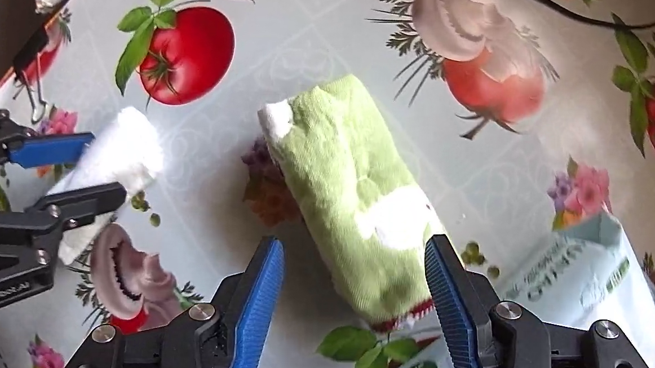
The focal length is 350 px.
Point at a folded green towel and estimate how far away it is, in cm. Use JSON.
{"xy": [347, 166], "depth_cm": 14.0}
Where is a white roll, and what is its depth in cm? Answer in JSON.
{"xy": [133, 143], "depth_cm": 16.5}
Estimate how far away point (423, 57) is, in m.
0.19
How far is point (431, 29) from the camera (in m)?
0.19
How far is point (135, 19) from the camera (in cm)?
19.7
